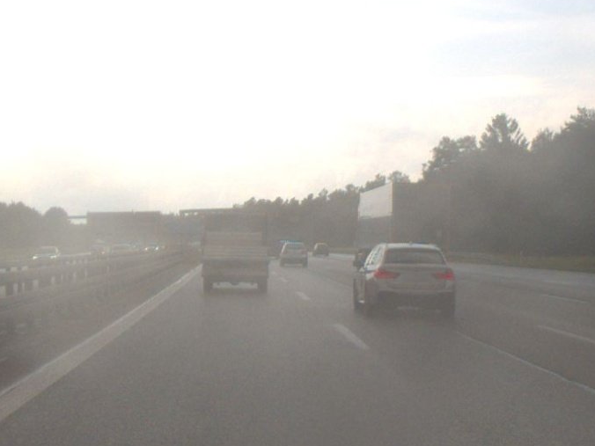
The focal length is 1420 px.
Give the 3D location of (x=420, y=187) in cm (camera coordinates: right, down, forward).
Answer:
(526, -142, 6101)

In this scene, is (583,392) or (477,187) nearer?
(583,392)

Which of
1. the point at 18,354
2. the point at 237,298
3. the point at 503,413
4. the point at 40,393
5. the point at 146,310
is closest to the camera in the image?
the point at 503,413

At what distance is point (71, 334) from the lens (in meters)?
23.3

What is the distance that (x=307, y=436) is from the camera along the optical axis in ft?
37.0

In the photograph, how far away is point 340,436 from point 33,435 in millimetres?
2490

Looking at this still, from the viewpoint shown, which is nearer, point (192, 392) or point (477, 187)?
point (192, 392)

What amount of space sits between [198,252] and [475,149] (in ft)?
74.0

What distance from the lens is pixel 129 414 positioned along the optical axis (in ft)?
41.1

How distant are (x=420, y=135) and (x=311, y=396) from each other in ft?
154

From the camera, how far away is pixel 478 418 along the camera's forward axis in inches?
492

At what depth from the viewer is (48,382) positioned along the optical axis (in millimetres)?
15343

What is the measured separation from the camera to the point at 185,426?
11801 mm

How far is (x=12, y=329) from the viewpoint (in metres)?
23.1

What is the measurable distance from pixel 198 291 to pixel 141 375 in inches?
991

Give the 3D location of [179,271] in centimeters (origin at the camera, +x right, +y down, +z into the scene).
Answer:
(-342, 134, 4112)

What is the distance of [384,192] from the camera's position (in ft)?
200

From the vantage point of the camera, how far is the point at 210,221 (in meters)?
43.7

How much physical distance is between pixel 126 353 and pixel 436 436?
28.3ft

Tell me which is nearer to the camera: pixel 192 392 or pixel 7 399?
pixel 7 399

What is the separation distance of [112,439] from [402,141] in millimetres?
50631

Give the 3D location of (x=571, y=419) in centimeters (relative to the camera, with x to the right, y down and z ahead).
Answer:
(245, 167, 1270)

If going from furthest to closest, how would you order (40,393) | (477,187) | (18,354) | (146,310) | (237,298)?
(477,187)
(237,298)
(146,310)
(18,354)
(40,393)
